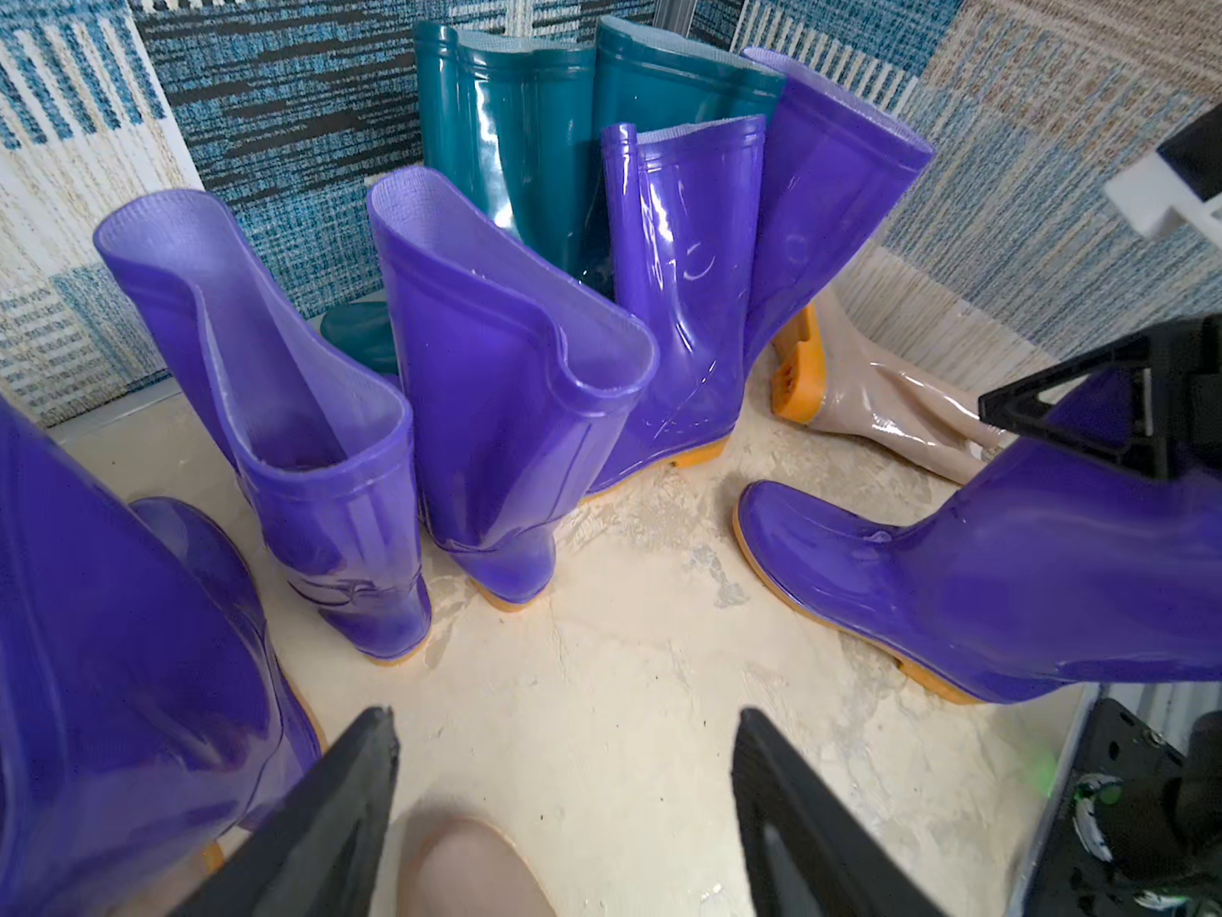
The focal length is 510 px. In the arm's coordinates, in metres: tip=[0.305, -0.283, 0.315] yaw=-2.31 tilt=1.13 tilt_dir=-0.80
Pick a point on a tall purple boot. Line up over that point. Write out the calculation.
Tall purple boot: at (84, 720)
Where the gripper would land: (509, 832)
Offset right in the image: about -0.116 m
Offset up in the image: about 0.009 m
Image right, in the arm's axes = (cos(yaw), sin(yaw)) = (cos(-2.31), sin(-2.31)) = (-0.674, -0.739)
Image up, in the arm's axes = (-sin(yaw), cos(yaw)) = (0.739, -0.674)
Move = offset right * image right + offset up * image up = -0.116 * (-0.674, -0.739) + 0.009 * (0.739, -0.674) = (0.085, 0.080) m
Target = tip + move = (0.305, -0.283) + (0.085, 0.080) = (0.390, -0.203) m
Length of the move = sqrt(0.085^2 + 0.080^2) = 0.117 m
Already lined up (within 0.02 m)? 0.117 >= 0.02, so no
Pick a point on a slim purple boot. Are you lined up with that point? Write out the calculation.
Slim purple boot: at (680, 173)
Where the gripper would land: (509, 832)
Offset right in the image: about 0.094 m
Offset up in the image: about 0.369 m
Image right, in the arm's axes = (cos(yaw), sin(yaw)) = (cos(-2.31), sin(-2.31)) = (-0.674, -0.739)
Image up, in the arm's axes = (-sin(yaw), cos(yaw)) = (0.739, -0.674)
Move = offset right * image right + offset up * image up = 0.094 * (-0.674, -0.739) + 0.369 * (0.739, -0.674) = (0.209, -0.318) m
Target = tip + move = (0.305, -0.283) + (0.209, -0.318) = (0.514, -0.601) m
Length of the move = sqrt(0.209^2 + (-0.318)^2) = 0.381 m
Lined up (within 0.02 m)? 0.381 >= 0.02, so no
